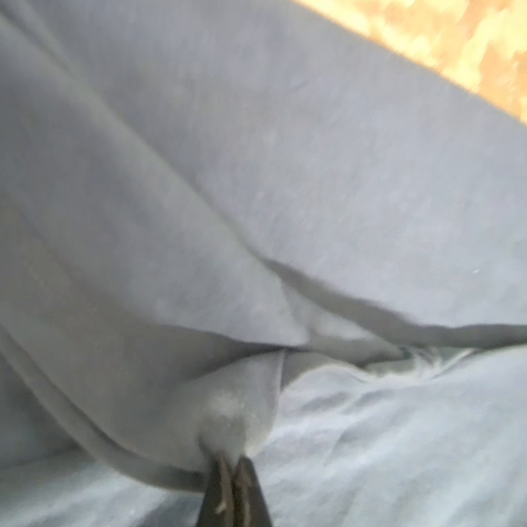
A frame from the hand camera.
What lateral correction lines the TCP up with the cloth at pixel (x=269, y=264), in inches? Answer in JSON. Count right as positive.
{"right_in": 0.6}
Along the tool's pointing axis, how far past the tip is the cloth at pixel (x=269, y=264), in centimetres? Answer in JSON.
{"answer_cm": 4.9}
